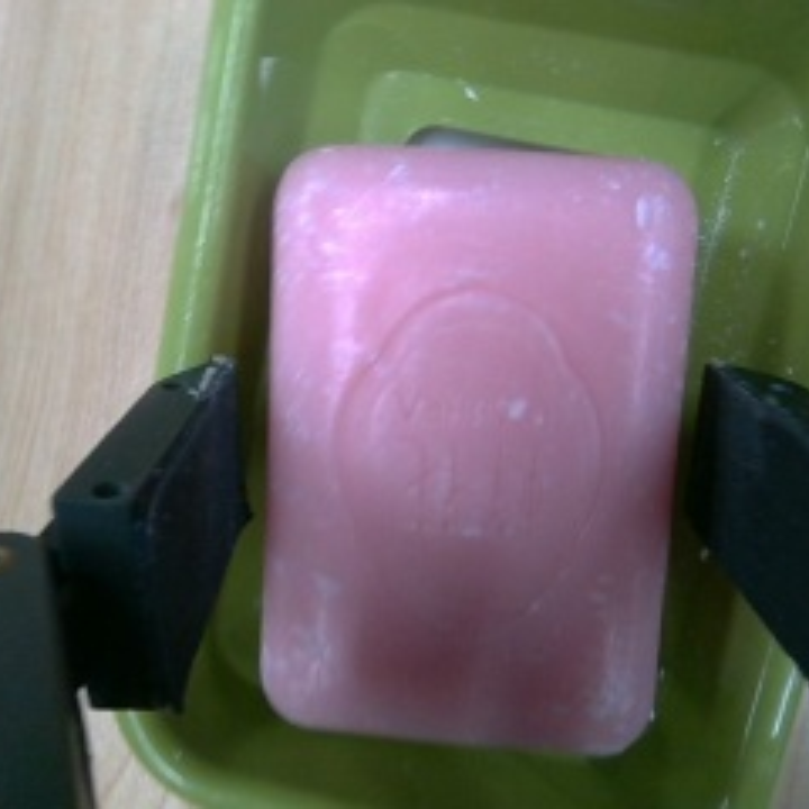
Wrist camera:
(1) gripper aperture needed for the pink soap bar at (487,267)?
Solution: Around 4.6 centimetres
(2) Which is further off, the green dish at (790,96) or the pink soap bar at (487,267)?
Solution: The green dish
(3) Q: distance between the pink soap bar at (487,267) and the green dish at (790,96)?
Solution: Around 6.2 centimetres
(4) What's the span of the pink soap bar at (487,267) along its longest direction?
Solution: Around 6.7 centimetres
